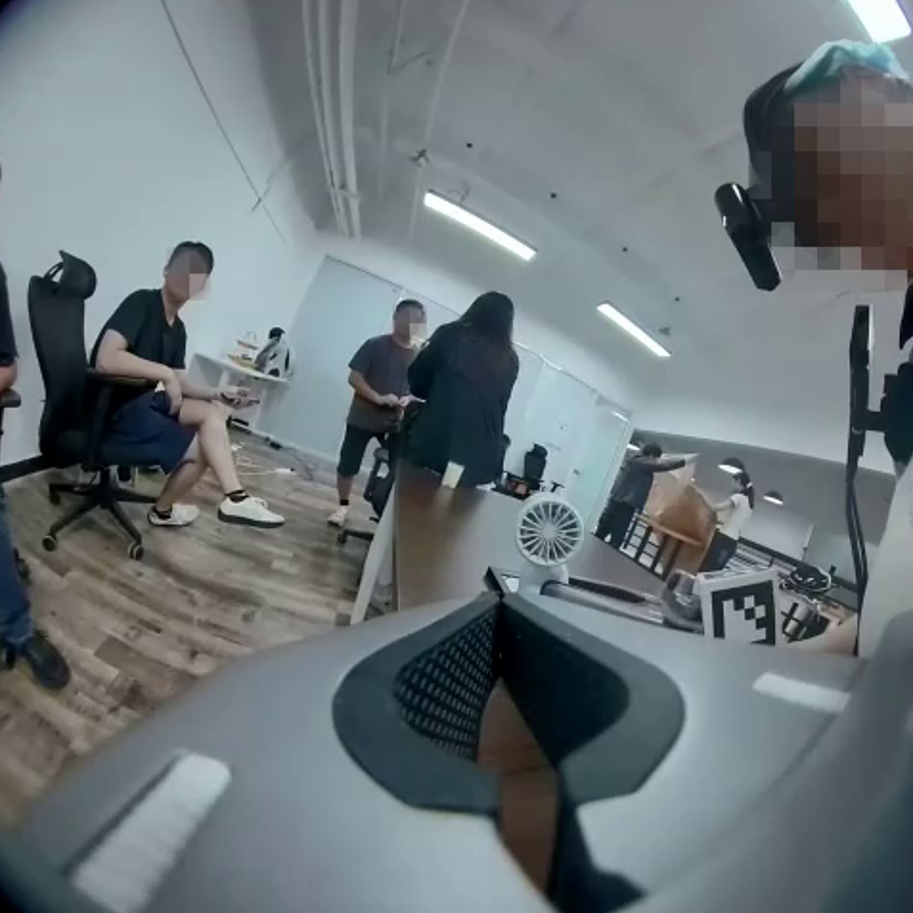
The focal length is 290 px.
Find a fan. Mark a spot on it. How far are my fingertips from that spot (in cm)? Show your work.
Where the fingertips would meet: at (515, 588), depth ~ 11.0 cm
Fan: at (552, 529), depth ~ 23.9 cm
Forward = object depth - fingertip depth = 23.9 - 11.0 = 12.9 cm
Right of the fingertips ~ 4.0 cm
Down from the fingertips ~ 1.0 cm
Straight-line distance = sqrt(forward**2 + right**2 + down**2) = sqrt(12.9**2 + 4.0**2 + 1.0**2) = 13.5 cm
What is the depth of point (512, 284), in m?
3.799
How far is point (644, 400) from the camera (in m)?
5.024
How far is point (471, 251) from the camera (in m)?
3.512
